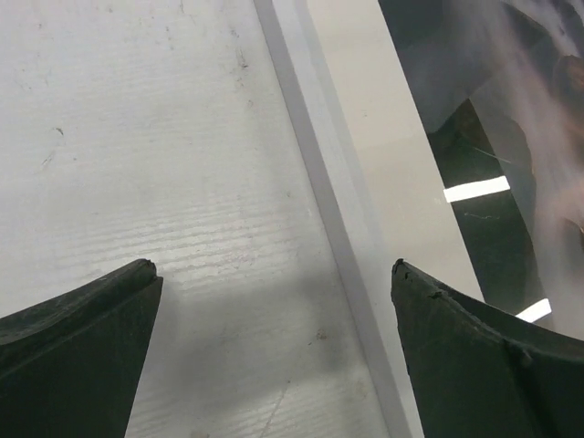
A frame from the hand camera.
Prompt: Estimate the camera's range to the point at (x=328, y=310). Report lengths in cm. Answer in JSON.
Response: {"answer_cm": 19.6}

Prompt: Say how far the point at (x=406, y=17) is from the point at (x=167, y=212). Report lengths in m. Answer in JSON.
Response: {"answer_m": 0.177}

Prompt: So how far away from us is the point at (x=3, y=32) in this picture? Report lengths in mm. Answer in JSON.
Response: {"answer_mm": 186}

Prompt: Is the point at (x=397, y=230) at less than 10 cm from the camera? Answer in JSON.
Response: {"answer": false}

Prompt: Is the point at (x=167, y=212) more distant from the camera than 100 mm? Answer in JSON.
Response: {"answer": true}

